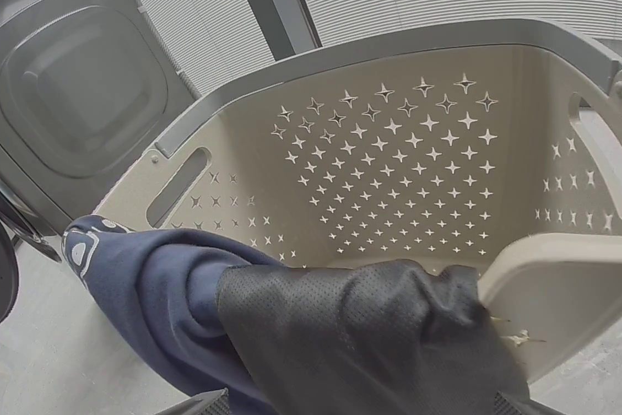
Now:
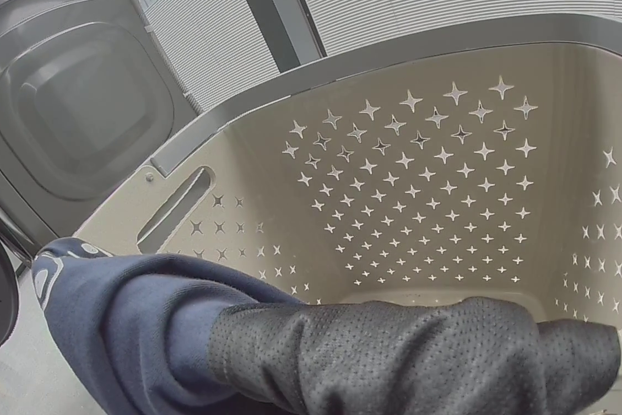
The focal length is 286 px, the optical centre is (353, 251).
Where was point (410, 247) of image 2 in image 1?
[387, 219]
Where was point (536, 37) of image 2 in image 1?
[498, 40]
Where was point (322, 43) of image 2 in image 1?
[311, 17]
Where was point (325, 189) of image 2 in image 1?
[310, 167]
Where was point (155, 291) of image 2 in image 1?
[177, 256]
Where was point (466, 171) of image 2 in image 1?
[434, 155]
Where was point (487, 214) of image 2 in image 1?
[454, 193]
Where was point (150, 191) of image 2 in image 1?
[156, 171]
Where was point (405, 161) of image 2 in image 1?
[380, 144]
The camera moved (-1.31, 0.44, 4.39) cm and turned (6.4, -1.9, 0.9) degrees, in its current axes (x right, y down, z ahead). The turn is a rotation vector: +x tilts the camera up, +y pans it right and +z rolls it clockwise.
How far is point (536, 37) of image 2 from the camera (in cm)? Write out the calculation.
Same point in image 1: (498, 40)
Lens distortion: too large to triangulate
Depth by eye ~ 16.3 cm
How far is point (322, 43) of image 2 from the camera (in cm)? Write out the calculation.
Same point in image 1: (311, 17)
Lens distortion: too large to triangulate
Depth by eye ~ 70.7 cm
